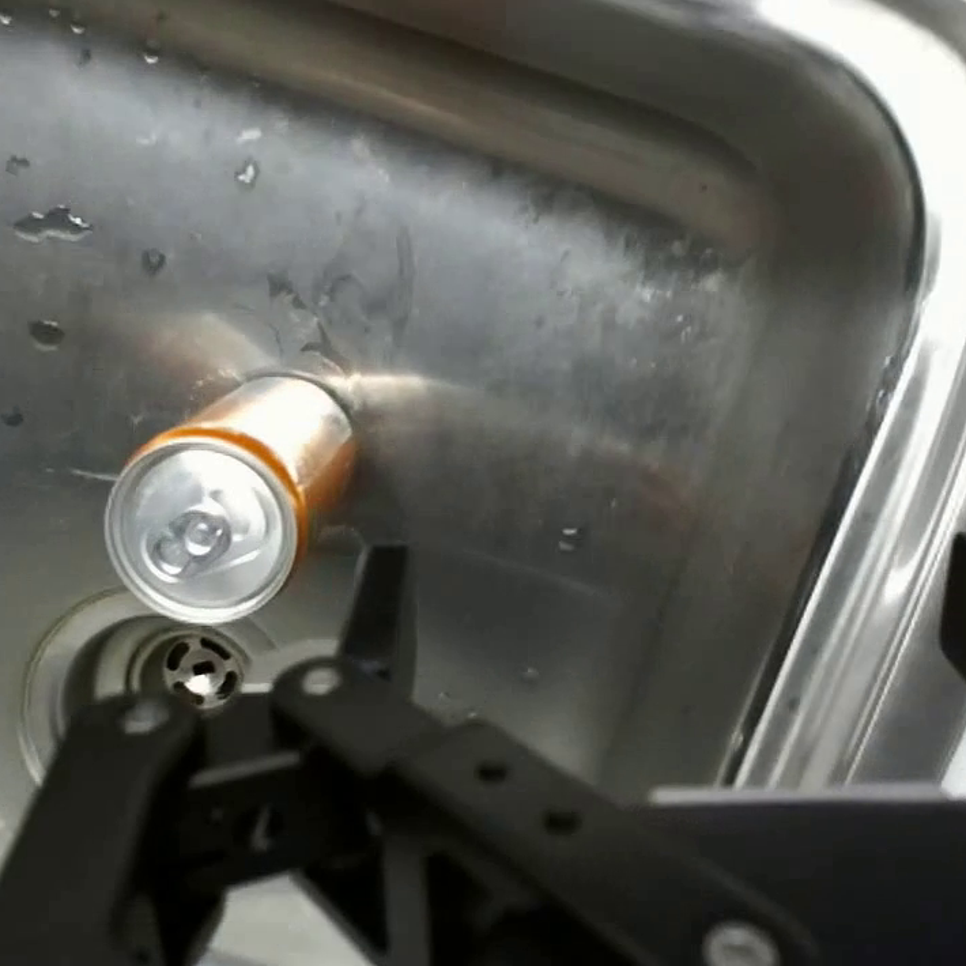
Does the can surpass 70 millimeters in width? No
i need the depth for the can
Use millimetres. Roughly 269 millimeters
